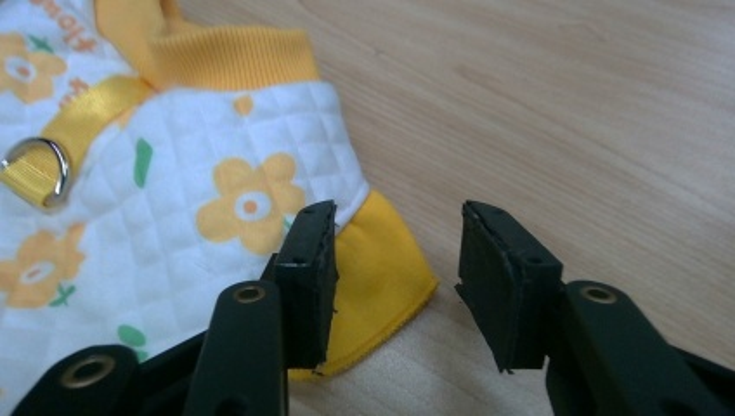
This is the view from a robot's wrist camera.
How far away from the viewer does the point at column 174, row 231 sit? 10.2 cm.
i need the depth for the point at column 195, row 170 10.5 cm.
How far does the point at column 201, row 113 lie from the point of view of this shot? 11.3 cm.
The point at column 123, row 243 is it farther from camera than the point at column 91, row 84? No.
